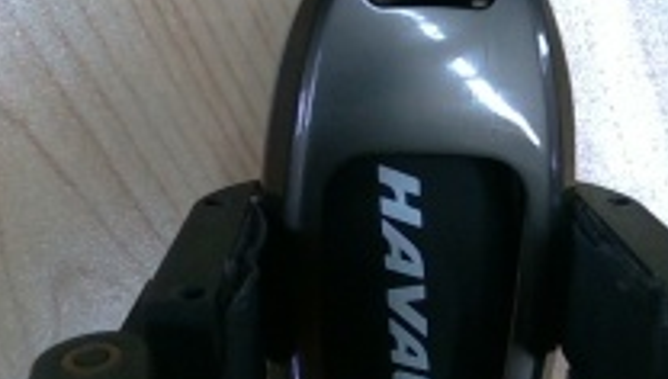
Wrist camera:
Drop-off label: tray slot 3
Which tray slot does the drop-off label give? Slot 3
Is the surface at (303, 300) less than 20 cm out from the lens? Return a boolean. True
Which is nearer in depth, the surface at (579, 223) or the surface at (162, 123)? The surface at (579, 223)
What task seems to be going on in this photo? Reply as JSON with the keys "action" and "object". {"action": "gripping", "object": "glossy grey and black car key fob"}
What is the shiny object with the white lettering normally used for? It is normally used to lock and unlock a car remotely.
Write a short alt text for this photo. A glossy grey and black key fob with white lettering sits between two black gripper fingers above a light wood-grain surface.
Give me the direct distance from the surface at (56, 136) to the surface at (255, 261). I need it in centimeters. About 4.7 cm
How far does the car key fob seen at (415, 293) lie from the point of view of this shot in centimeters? About 8.0 cm
